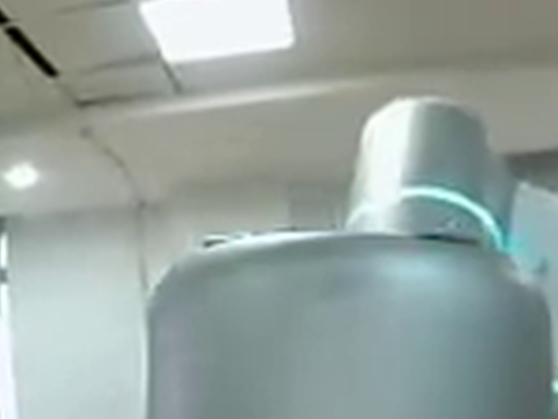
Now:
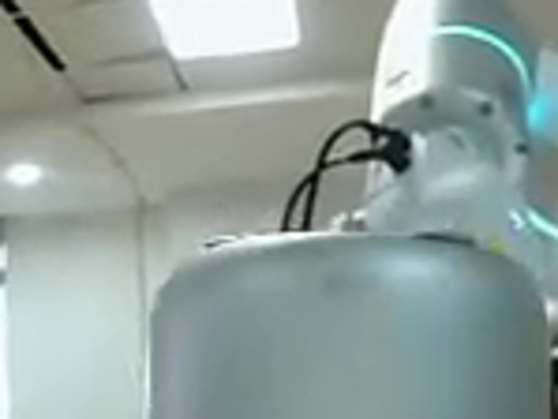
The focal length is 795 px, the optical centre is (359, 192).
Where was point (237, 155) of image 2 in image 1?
[235, 152]
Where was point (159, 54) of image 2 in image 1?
[152, 57]
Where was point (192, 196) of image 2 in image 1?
[192, 192]
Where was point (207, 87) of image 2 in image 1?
[202, 88]
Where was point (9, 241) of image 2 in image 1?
[9, 240]
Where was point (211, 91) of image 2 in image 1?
[206, 92]
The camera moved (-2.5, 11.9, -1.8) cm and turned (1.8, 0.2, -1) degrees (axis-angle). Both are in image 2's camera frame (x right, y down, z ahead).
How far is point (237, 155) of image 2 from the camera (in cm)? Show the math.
Match in image 1: (235, 152)
Lens distortion: small
Without the rotation = (235, 152) rotated by (-1.8, -0.2, 1) degrees = (233, 175)
Parallax in y = 175 − 155 = 20 px
Pixels from centre = 175 − 192 = -17 px
Depth = (focal length × move down − pixels from centre × move ahead) / parallax = (795 × 11.9 − (-17) × (-1.8)) / 20 = (9460.5 − 30.6) / 20 = 9429.9 / 20 = 471.5 cm
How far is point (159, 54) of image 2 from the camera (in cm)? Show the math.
Match in image 1: (152, 57)
Lens distortion: too large to triangulate
Depth by eye ≈ 365.5 cm
